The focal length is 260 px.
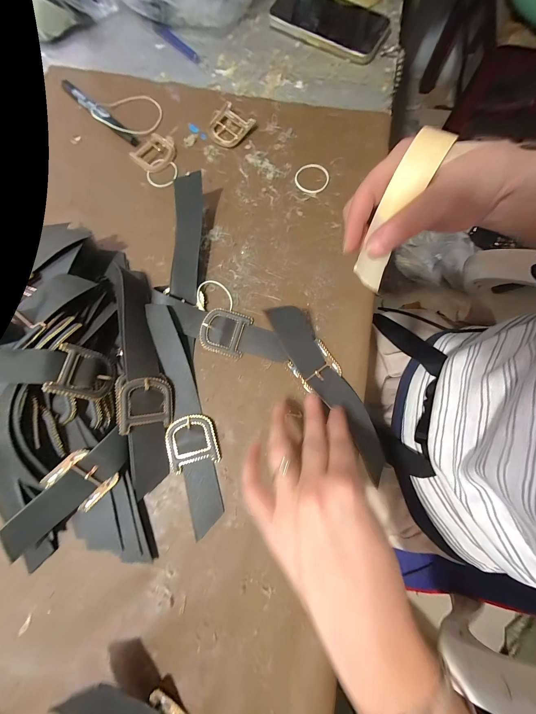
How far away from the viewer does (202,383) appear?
27.5 cm

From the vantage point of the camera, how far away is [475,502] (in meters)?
0.256

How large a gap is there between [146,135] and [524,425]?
20.29 inches

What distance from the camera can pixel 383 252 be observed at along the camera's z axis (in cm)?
20.4

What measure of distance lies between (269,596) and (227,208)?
0.406 meters

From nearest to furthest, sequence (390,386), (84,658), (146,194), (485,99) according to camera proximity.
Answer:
(84,658)
(146,194)
(390,386)
(485,99)

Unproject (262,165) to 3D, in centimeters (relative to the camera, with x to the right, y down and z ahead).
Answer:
(-0.7, -23.5, 31.9)

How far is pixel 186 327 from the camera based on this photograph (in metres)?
0.277

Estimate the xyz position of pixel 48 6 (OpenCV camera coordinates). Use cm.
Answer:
(-29.3, -46.7, 34.6)

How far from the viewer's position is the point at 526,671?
0.911 feet

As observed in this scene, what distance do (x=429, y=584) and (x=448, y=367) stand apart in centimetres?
39.6

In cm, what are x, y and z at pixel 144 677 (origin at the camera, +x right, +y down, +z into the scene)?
(-10.5, 27.1, 21.9)

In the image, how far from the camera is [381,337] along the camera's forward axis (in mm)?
432

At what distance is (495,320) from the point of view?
0.539 meters

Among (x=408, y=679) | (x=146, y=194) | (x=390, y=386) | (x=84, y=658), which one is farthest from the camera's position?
(x=390, y=386)

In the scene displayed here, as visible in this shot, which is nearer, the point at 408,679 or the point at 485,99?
the point at 408,679

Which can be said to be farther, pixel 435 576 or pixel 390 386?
pixel 435 576

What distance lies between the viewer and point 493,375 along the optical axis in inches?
10.70

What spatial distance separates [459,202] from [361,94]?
284 mm

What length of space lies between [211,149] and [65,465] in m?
0.387

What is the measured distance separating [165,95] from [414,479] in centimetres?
59.1

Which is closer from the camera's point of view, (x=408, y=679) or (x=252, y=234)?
(x=408, y=679)

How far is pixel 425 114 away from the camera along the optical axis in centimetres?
120.4
